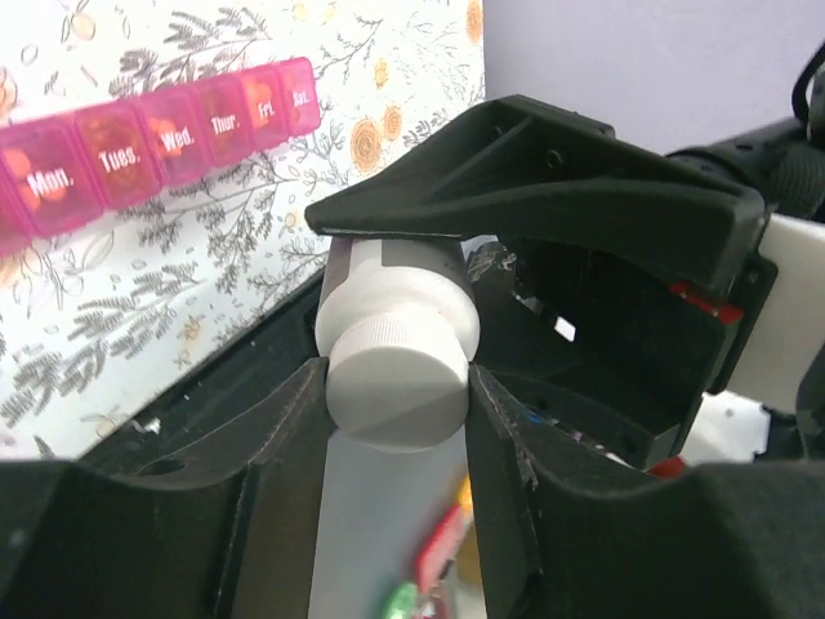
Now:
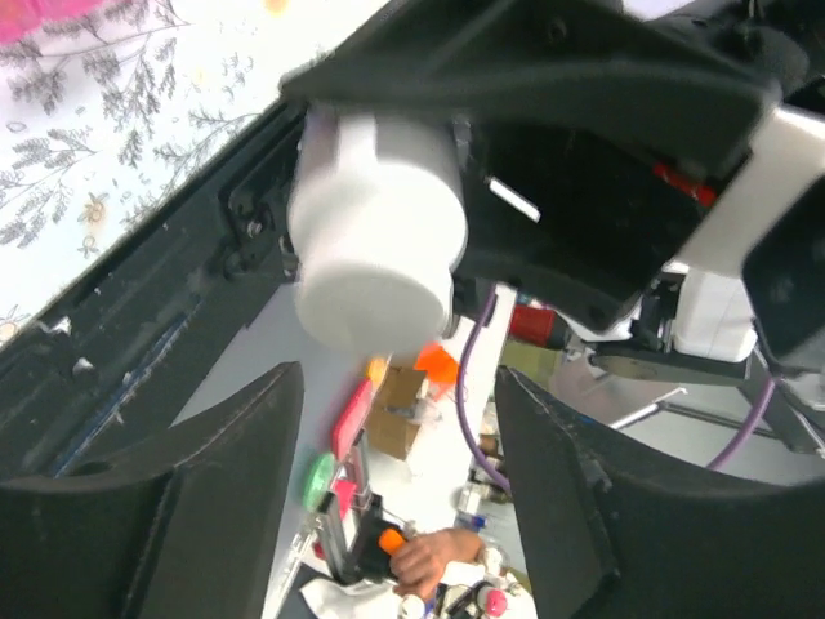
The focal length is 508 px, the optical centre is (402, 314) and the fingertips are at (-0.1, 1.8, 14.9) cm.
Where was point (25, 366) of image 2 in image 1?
[118, 460]
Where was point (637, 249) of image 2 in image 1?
[667, 374]
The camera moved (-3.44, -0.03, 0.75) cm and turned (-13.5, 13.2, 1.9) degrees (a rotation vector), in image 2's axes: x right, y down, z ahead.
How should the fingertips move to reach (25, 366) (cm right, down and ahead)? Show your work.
Match in image 1: (118, 460)
Lens distortion: small
Corrected for the turn = (118, 460) rotated by (13.5, -13.2, -1.9) degrees = (-39, 363)
Shift in x = -39 - 25 = -64 px
Pixels from centre = -39 - 402 = -441 px
Depth = (focal length × move right - pixels from centre × move ahead) / shift = (508 × (-3.44) - (-441) × 0.75) / (-64) = (-1747.52 - (-330.75)) / (-64) = -1416.77 / (-64) = 22.1 cm
Right of the camera ≈ -16.7 cm
Down from the camera ≈ 2.3 cm
From the fingertips = (right, down, depth) - fingertips = (-16.7, 2.3, 22.1) - (-0.1, 1.8, 14.9) = (-16.6, 0.5, 7.2) cm
Between the fingers? no
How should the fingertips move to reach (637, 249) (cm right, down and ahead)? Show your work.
Match in image 1: (667, 374)
Lens distortion: small
Corrected for the turn = (667, 374) rotated by (13.5, -13.2, -1.9) degrees = (532, 247)
Shift in x = 532 - 637 = -105 px
Pixels from centre = 532 - 402 = 130 px
Depth = (focal length × move right - pixels from centre × move ahead) / shift = (508 × (-3.44) - 130 × 0.75) / (-105) = (-1747.52 - 97.5) / (-105) = -1845.02 / (-105) = 17.6 cm
Right of the camera = (x - centre x) × depth / focal length = (637 - 402) × 17.6 / 508 = 8.1 cm
Down from the camera = (y - centre y) × depth / focal length = (249 - 314) × 17.6 / 508 = -2.3 cm
From the fingertips = (right, down, depth) - fingertips = (8.1, -2.3, 17.6) - (-0.1, 1.8, 14.9) = (8.2, -4.1, 2.7) cm
Between the fingers? no
